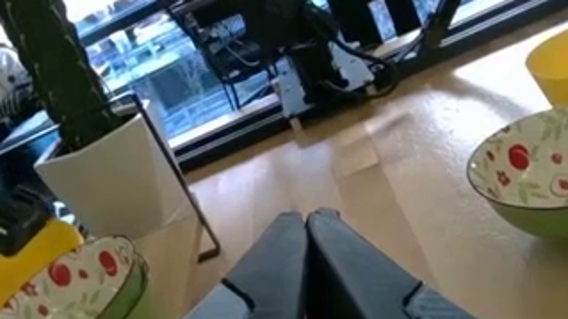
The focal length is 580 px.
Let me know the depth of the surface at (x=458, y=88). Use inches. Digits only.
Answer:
26
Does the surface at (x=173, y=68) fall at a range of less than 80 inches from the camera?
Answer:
no
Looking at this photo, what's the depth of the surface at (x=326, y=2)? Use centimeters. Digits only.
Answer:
113
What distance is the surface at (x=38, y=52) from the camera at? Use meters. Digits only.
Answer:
0.55
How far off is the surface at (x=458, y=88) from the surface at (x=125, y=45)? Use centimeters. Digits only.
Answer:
289
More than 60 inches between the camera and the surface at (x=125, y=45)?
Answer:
yes
